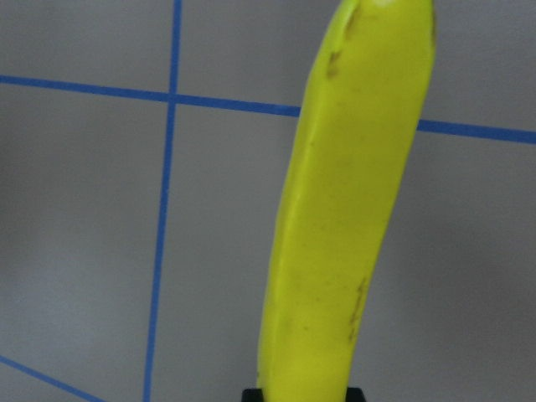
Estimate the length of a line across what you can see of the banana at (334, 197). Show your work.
Real span ≈ 3.1 cm
Opposite edges: (285, 184), (390, 212)
Span in the image = √((390 − 285)² + (212 − 184)²) = 109 px
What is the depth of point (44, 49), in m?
0.47
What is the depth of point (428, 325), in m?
0.35
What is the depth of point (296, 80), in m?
0.37
